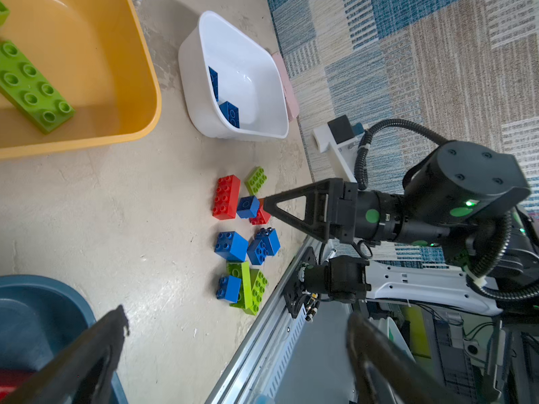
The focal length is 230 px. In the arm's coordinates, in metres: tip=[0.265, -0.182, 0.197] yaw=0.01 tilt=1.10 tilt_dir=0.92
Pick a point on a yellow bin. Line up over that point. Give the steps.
Yellow bin: at (81, 39)
Spot straight below the gripper: (88, 298)
Offset right in the picture ≈ -0.051 m
Offset up in the picture ≈ 0.234 m
Picture right, in the arm's axes = (cos(yaw), sin(yaw)) = (cos(0.01), sin(0.01)) = (1.000, 0.010)
Picture up, in the arm's axes = (-sin(yaw), cos(yaw)) = (-0.010, 1.000)
Move = offset right × picture right + offset up × picture up = -0.051 × (1.000, 0.010) + 0.234 × (-0.010, 1.000) = (-0.053, 0.233) m
New position = tip + move = (0.265, -0.182) + (-0.053, 0.233) = (0.212, 0.051) m
Length of the move = √((-0.053)² + 0.233²) = 0.239 m
Lined up before moving (within 0.02 m)? 0.239 ≥ 0.02, so no
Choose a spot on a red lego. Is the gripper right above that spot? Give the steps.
Red lego: at (227, 194)
Spot straight below the gripper: (88, 298)
Offset right in the picture ≈ 0.163 m
Offset up in the picture ≈ 0.129 m
Picture right, in the arm's axes = (cos(yaw), sin(yaw)) = (cos(0.01), sin(0.01)) = (1.000, 0.010)
Picture up, in the arm's axes = (-sin(yaw), cos(yaw)) = (-0.010, 1.000)
Move = offset right × picture right + offset up × picture up = 0.163 × (1.000, 0.010) + 0.129 × (-0.010, 1.000) = (0.162, 0.131) m
New position = tip + move = (0.265, -0.182) + (0.162, 0.131) = (0.427, -0.051) m
Length of the move = √(0.162² + 0.131²) = 0.208 m
Lined up (within 0.02 m)? 0.208 ≥ 0.02, so no
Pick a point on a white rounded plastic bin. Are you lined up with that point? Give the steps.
White rounded plastic bin: at (216, 45)
Spot straight below the gripper: (88, 298)
Offset right in the picture ≈ 0.111 m
Offset up in the picture ≈ 0.351 m
Picture right, in the arm's axes = (cos(yaw), sin(yaw)) = (cos(0.01), sin(0.01)) = (1.000, 0.010)
Picture up, in the arm's axes = (-sin(yaw), cos(yaw)) = (-0.010, 1.000)
Move = offset right × picture right + offset up × picture up = 0.111 × (1.000, 0.010) + 0.351 × (-0.010, 1.000) = (0.107, 0.352) m
New position = tip + move = (0.265, -0.182) + (0.107, 0.352) = (0.372, 0.170) m
Length of the move = √(0.107² + 0.352²) = 0.368 m
Lined up (within 0.02 m)? 0.368 ≥ 0.02, so no
